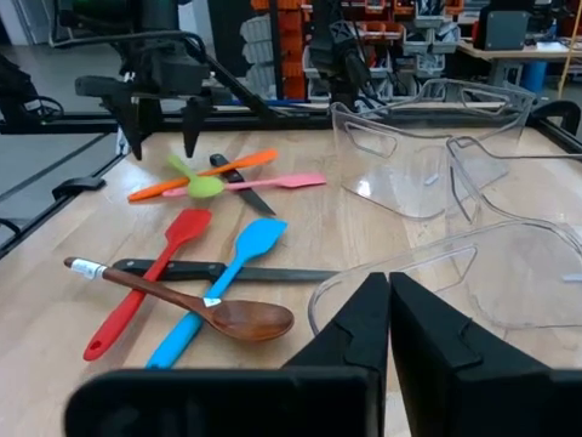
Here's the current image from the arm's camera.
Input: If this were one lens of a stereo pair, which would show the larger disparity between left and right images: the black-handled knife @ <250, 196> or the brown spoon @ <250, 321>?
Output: The brown spoon.
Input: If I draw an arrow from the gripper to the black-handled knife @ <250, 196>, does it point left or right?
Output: Left.
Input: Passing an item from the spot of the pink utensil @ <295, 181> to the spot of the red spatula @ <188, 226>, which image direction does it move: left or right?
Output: Left.
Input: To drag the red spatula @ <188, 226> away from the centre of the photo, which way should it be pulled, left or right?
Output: Left.
